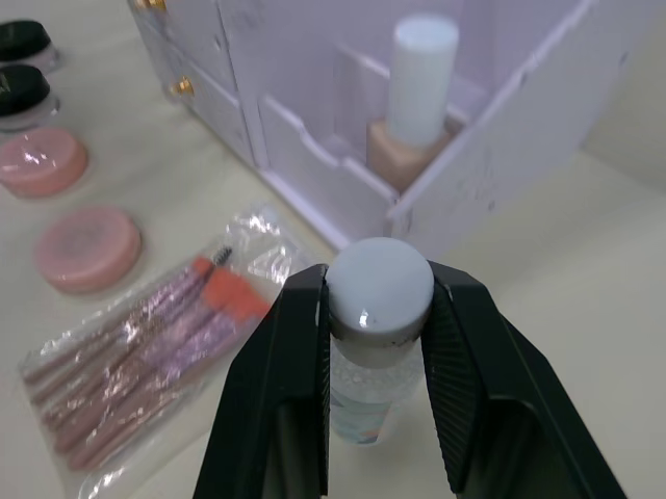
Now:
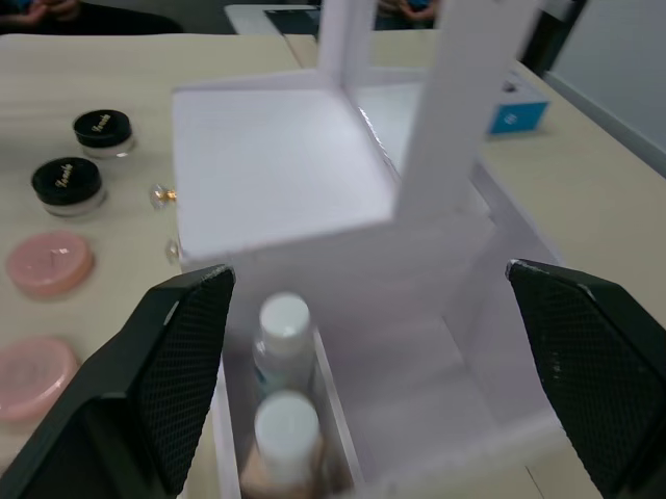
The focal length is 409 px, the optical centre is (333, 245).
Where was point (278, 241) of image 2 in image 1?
out of view
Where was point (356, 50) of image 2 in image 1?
out of view
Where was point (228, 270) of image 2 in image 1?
on the gripper
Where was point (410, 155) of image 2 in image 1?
out of view
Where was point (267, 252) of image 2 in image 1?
out of view
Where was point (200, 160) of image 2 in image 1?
out of view
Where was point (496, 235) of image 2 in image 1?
out of view
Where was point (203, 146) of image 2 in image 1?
out of view
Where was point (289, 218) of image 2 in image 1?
out of view
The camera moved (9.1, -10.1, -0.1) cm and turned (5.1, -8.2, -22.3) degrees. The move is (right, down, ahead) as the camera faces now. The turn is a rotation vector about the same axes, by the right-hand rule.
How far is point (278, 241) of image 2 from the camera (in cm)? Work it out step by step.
In image 1: out of view, so can't triangulate
Depth by eye ≈ 20.4 cm
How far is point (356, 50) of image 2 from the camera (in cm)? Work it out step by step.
In image 1: out of view, so can't triangulate
Depth by eye ≈ 28.7 cm
